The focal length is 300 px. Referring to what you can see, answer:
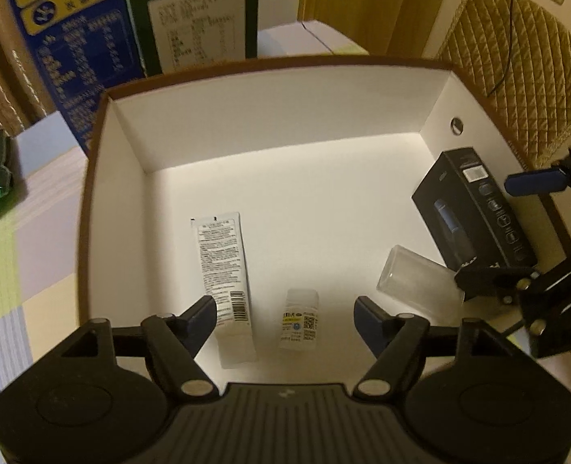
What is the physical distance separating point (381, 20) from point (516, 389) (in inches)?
29.91

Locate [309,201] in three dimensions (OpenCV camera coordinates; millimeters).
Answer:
(24, -30, 291)

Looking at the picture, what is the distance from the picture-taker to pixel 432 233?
0.282 m

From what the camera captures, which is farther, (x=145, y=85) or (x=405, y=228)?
(x=405, y=228)

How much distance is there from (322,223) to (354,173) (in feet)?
0.237

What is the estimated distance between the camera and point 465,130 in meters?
0.264

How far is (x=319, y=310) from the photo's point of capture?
24.7 centimetres

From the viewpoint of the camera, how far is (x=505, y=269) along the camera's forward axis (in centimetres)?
12.6

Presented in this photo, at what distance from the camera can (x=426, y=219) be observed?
287mm

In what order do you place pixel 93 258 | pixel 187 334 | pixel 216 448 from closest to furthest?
1. pixel 216 448
2. pixel 187 334
3. pixel 93 258

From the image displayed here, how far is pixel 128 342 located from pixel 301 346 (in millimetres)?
148

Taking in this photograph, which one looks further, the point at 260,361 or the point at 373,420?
the point at 260,361

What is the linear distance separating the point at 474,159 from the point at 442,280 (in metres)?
0.114

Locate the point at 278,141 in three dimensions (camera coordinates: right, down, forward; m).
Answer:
(-0.008, -0.095, 0.308)

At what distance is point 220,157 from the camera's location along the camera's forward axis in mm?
307

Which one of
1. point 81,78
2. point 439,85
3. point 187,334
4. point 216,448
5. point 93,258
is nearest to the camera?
point 216,448

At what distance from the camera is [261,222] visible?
279mm

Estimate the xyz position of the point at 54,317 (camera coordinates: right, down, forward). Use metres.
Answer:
(-0.223, 0.083, 0.220)

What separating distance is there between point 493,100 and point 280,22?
0.557 m

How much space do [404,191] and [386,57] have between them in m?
0.141

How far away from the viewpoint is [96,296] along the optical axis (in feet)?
0.461

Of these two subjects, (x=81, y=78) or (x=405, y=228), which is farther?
(x=405, y=228)

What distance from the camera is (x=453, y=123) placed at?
0.915 feet
